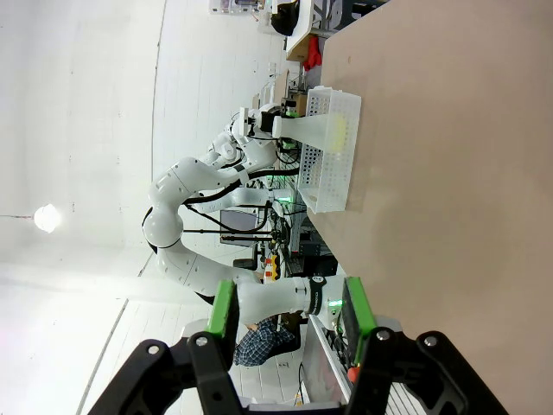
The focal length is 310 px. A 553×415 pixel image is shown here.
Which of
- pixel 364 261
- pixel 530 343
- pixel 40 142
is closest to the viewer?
pixel 530 343

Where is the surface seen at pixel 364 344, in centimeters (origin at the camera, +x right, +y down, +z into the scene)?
(3.1, 4.8, 10.4)

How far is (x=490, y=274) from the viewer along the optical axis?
280 millimetres

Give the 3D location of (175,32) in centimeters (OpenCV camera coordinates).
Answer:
(-138.5, -242.2, 358.0)

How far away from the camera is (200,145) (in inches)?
165.48

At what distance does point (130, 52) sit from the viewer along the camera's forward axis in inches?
138.08

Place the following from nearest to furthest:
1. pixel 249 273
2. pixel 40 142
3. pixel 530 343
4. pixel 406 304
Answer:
1. pixel 530 343
2. pixel 406 304
3. pixel 249 273
4. pixel 40 142

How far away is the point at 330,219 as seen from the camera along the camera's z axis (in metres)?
0.83

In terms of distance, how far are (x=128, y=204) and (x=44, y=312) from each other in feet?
6.47

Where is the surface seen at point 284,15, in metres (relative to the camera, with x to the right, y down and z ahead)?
(0.030, -0.939, 1.296)

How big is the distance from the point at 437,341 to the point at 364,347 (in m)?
0.03

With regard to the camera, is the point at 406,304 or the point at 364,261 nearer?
the point at 406,304

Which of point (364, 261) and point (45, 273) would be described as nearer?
point (364, 261)

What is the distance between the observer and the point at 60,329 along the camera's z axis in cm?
279.5

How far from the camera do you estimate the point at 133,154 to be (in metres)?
4.00

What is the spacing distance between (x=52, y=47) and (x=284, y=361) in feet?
16.78

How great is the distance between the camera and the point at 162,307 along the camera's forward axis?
3.59 metres

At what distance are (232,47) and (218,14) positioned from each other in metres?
0.55

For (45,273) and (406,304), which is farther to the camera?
(45,273)

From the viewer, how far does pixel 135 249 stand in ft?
14.62

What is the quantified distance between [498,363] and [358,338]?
0.27m

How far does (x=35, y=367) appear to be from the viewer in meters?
2.18

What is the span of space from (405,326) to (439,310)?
90mm
